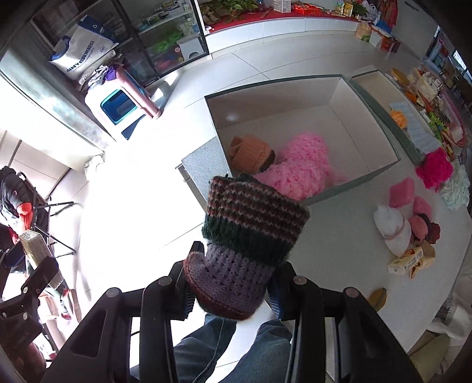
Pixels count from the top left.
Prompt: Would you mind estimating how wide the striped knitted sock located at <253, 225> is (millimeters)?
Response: 40 mm

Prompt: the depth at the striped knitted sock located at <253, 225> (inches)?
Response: 3.1 in

